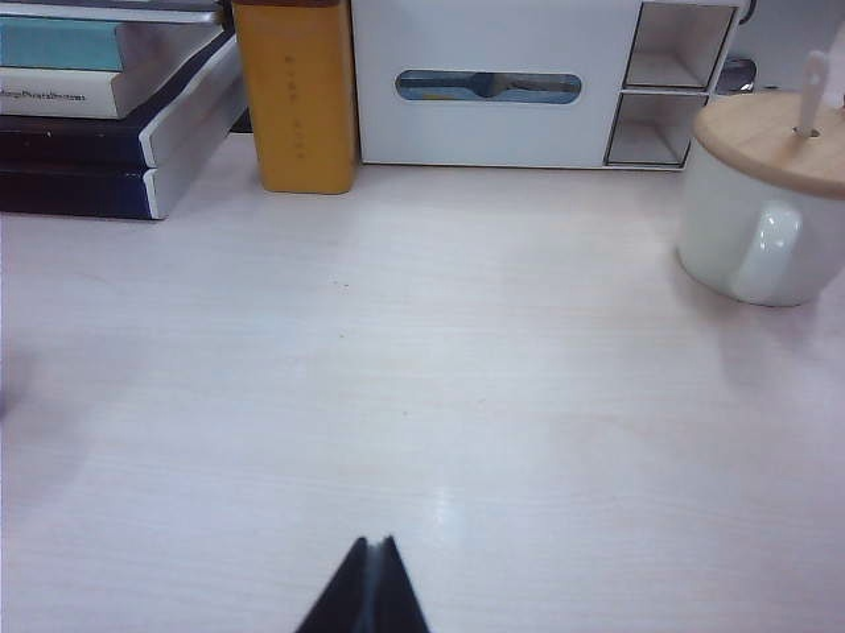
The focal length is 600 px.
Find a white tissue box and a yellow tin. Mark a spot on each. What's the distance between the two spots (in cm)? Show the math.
White tissue box: at (489, 82), depth ≈ 39.0 cm
Yellow tin: at (308, 96), depth ≈ 35.6 cm
Gap across the image ≈ 11.2 cm
Depth gap = 39.0 − 35.6 = 3.4 cm
Total distance = √(gap across the image² + depth gap²) = √(11.2² + 3.4²) = 11.7 cm
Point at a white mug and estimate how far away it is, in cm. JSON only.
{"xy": [761, 211], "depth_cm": 27.9}
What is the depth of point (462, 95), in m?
0.395
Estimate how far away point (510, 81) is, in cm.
38.9
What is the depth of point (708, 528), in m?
0.224
